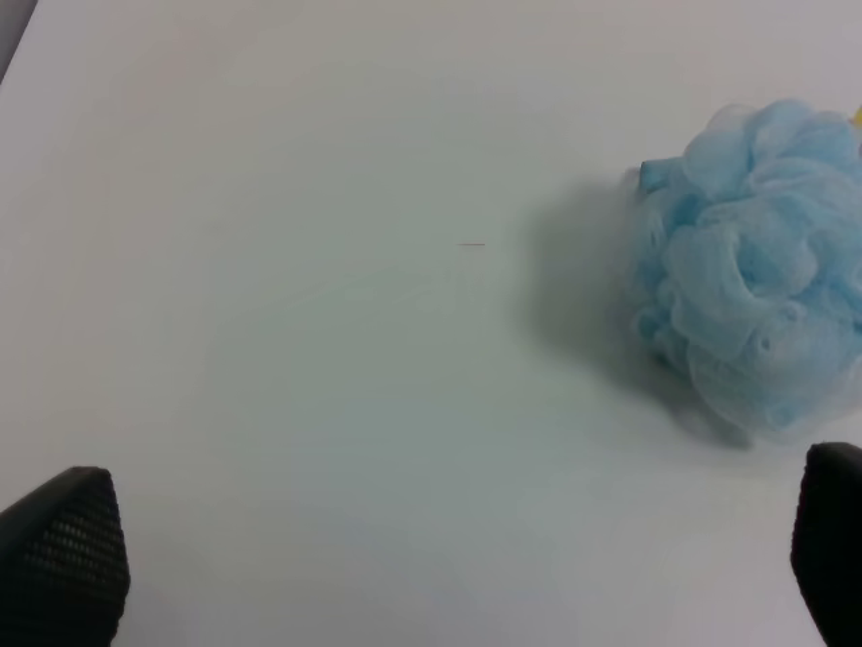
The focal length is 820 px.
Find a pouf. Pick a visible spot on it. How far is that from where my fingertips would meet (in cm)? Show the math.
Where the fingertips would meet: pixel (460, 516), depth ≈ 12.0 cm
Pouf: pixel (748, 325), depth ≈ 33.3 cm
Forward = object depth − fingertip depth = 33.3 − 12.0 = 21.3 cm
Right of the fingertips ≈ 12.2 cm
Down from the fingertips ≈ -2.8 cm
Straight-line distance = √(forward² + right² + down²) = √(21.3² + 12.2² + (-2.8)²) = 24.7 cm
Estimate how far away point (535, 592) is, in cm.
35.1
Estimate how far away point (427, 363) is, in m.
0.41
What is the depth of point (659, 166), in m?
0.47
